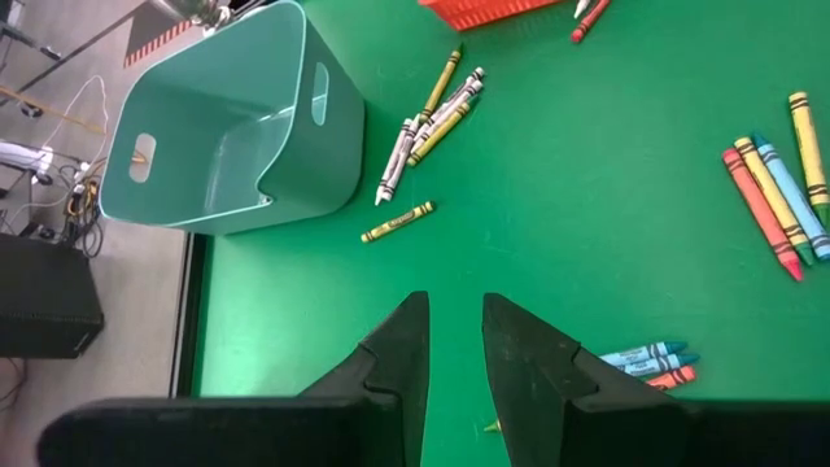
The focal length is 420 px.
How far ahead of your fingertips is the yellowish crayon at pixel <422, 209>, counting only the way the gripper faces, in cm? 27.1
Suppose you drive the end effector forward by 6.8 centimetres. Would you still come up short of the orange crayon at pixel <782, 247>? Yes.
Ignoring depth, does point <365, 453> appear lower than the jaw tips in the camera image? Yes.
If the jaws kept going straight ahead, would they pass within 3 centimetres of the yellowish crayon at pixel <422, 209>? No.
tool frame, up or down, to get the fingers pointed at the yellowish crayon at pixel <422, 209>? down
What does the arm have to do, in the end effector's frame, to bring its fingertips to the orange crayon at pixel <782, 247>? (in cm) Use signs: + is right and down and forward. (20.9, 3.6, 13.8)
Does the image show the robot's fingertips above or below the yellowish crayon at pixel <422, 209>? Below.
